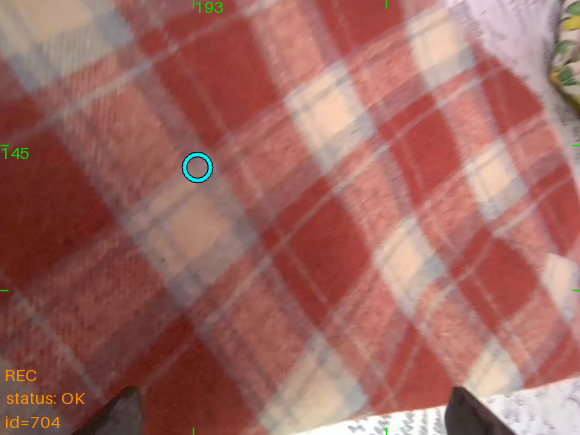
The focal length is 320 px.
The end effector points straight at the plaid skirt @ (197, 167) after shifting 4.0 centimeters left and 4.5 centimeters up.
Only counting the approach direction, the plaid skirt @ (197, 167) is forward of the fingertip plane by 6.9 centimeters.
